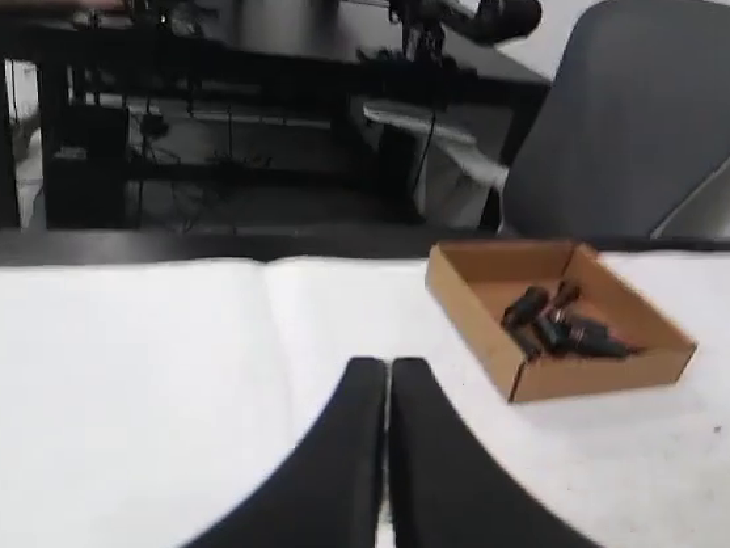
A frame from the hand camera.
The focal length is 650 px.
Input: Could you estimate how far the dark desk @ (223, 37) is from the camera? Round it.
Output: 125cm
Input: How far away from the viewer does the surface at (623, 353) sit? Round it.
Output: 50cm
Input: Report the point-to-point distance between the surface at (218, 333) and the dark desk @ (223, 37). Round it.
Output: 96cm
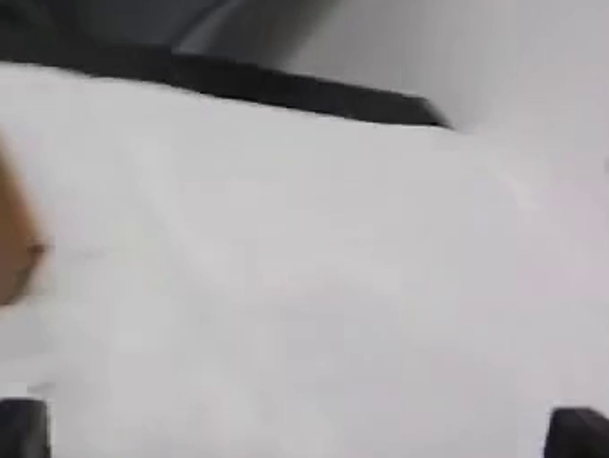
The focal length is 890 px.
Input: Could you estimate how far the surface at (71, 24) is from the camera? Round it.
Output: 106cm
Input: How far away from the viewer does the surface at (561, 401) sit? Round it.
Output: 56cm
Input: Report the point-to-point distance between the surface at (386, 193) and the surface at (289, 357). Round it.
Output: 22cm
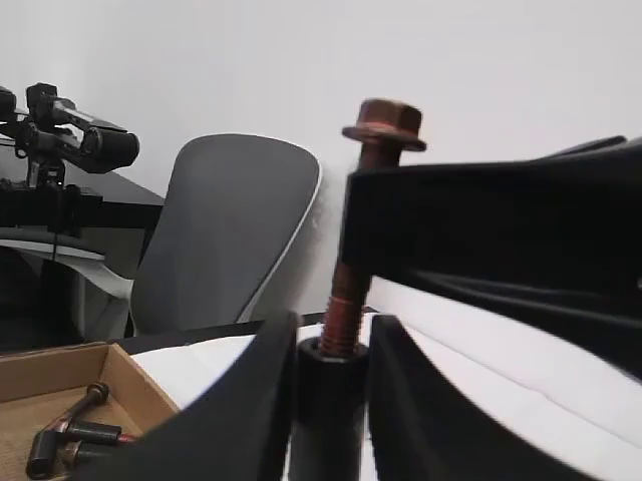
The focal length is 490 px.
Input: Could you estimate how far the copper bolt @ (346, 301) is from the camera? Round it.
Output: 11cm
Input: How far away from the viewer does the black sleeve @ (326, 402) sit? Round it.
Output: 10cm
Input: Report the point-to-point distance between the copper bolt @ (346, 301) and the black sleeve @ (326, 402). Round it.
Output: 2cm
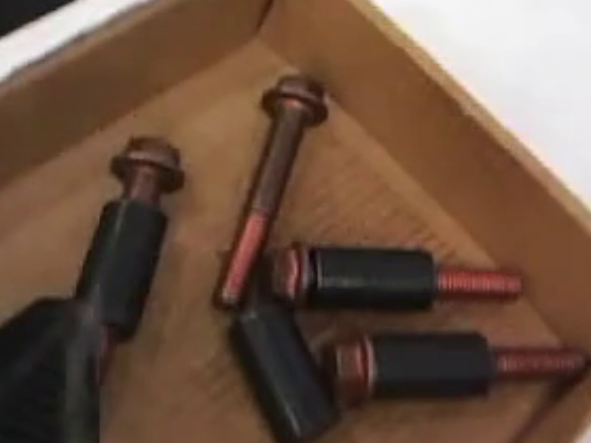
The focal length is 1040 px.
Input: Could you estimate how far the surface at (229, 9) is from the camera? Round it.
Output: 31cm
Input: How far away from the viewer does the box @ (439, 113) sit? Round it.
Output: 30cm
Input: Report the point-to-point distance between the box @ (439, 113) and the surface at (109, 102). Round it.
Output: 10cm
